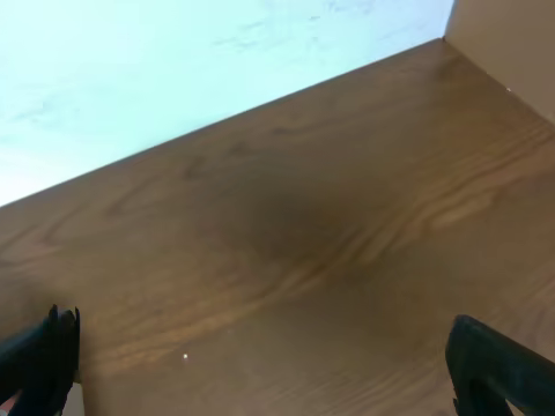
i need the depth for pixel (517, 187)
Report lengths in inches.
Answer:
21.4 inches
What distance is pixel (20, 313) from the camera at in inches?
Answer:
19.9 inches
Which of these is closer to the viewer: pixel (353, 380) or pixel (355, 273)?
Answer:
pixel (353, 380)
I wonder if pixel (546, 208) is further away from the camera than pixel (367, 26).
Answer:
nope
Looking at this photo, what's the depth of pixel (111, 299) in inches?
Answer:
19.9 inches
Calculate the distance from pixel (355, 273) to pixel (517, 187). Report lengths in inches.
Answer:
10.6 inches
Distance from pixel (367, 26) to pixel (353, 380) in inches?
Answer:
22.7 inches
